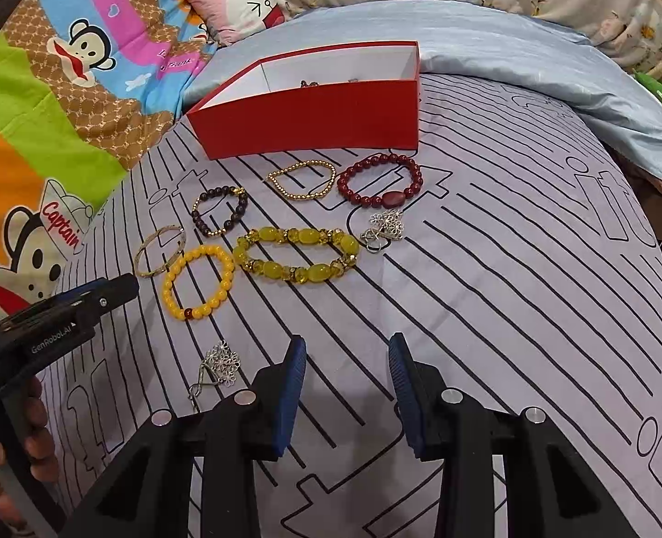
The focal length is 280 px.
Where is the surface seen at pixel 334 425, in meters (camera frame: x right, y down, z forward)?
(0.001, 0.077, 0.125)

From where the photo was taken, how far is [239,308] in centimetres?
17.5

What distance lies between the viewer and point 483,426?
2.29 inches

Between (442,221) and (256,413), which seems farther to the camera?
(442,221)

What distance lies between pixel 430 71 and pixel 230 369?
1.431 feet

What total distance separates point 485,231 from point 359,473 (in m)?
0.161

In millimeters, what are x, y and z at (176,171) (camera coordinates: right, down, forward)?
(-192, -121, 301)

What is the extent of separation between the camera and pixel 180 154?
0.326m

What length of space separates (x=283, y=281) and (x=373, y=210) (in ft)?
0.262

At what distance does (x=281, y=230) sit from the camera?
0.196 m

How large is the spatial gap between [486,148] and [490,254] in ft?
0.399

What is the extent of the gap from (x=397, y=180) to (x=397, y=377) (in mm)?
157

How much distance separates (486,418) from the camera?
0.061 meters

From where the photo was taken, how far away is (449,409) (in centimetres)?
6.7

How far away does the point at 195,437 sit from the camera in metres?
0.064

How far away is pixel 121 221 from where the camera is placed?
10.73 inches

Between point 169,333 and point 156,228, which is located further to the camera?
point 156,228

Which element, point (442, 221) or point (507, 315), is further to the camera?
point (442, 221)

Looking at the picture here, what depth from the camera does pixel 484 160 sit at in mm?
204

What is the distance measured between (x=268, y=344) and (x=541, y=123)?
35.3cm

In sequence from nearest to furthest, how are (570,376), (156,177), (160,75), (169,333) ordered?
1. (570,376)
2. (169,333)
3. (156,177)
4. (160,75)

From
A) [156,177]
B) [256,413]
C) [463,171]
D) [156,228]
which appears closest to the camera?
[256,413]

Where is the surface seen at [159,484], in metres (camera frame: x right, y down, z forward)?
(-0.040, 0.049, 0.042)
